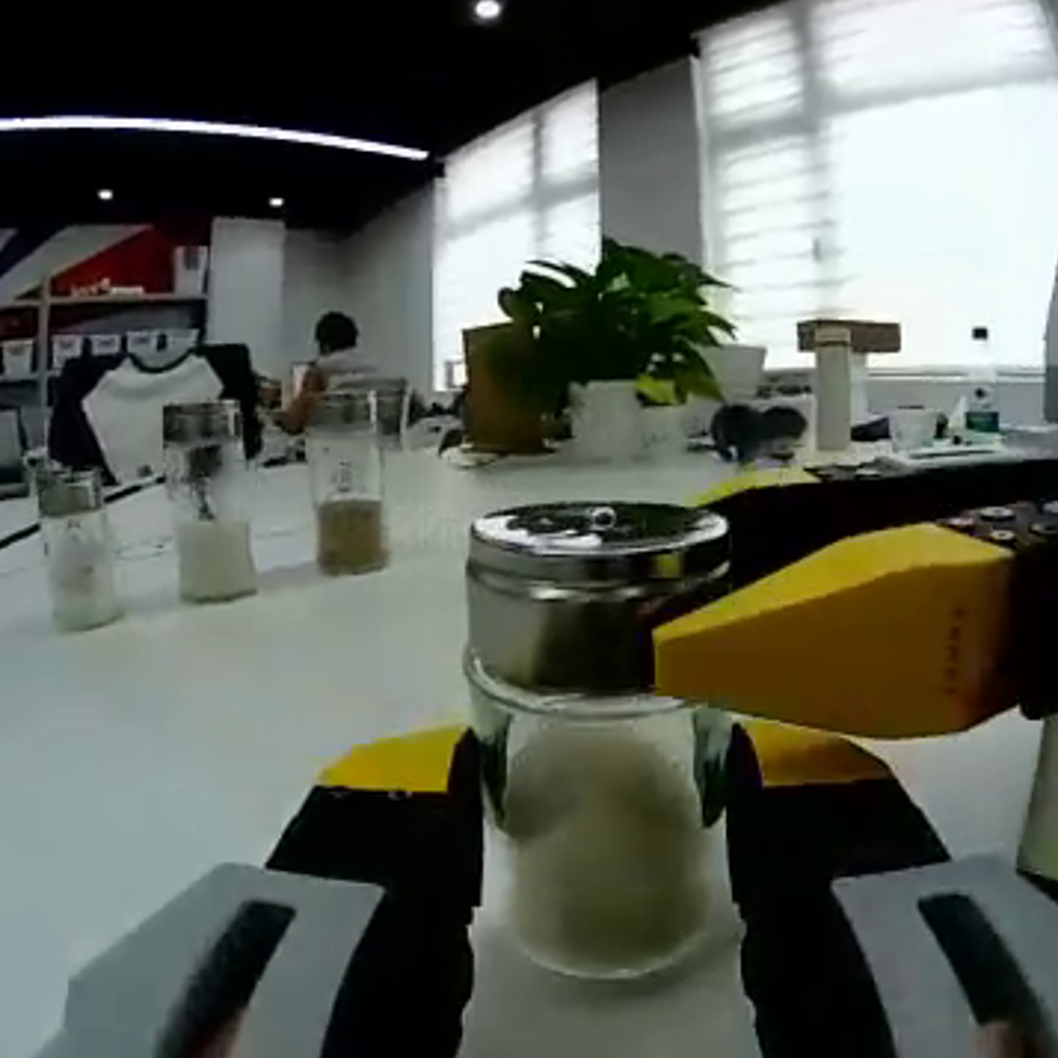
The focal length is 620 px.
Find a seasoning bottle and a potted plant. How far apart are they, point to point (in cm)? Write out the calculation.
Seasoning bottle: at (597, 772), depth: about 8.4 cm
Potted plant: at (606, 342), depth: about 95.3 cm
Difference across the image: about 22.2 cm
Depth difference = 95.3 - 8.4 = 86.9 cm
Total distance = sqrt(difference across the image^2 + depth difference^2) = sqrt(22.2^2 + 86.9^2) = 89.7 cm
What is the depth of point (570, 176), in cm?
325.2
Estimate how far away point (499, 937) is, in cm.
10.5
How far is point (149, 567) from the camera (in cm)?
38.0
